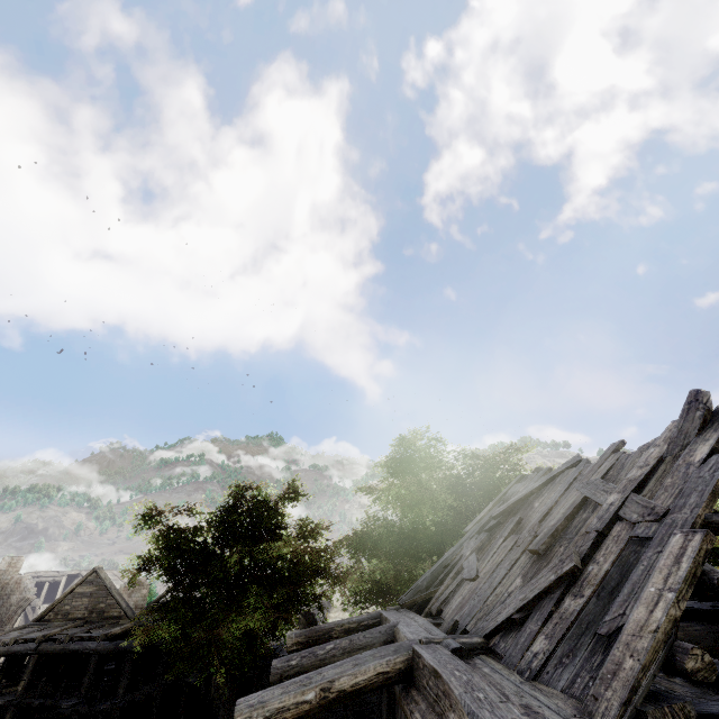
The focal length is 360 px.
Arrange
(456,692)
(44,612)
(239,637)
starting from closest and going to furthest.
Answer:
(456,692) < (239,637) < (44,612)

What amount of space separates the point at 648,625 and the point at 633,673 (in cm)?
43

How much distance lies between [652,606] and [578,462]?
17.1 feet

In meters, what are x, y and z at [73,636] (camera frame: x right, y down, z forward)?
(-16.52, 16.00, 20.77)

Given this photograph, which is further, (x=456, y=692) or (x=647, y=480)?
(x=647, y=480)

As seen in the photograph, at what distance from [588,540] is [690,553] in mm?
1645

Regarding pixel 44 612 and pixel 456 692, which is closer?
pixel 456 692

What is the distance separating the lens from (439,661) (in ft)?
13.7

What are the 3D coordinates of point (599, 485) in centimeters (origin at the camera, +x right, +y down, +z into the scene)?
(395, 208, 592)

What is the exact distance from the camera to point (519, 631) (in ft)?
15.3

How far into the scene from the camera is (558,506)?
6.84 metres

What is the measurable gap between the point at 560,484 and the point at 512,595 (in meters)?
3.29

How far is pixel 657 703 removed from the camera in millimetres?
2752

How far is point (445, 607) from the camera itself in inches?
286

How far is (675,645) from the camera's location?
2.92 meters

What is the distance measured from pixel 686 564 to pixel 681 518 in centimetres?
86

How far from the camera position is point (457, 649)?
15.3 feet

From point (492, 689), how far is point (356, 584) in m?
10.3

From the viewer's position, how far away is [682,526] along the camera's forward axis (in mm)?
3814

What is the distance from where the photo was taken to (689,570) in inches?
126

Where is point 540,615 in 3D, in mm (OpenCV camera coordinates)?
(2255, 3177, 4469)

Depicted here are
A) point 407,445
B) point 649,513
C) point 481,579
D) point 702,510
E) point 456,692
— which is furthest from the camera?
point 407,445

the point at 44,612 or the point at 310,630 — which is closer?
the point at 310,630
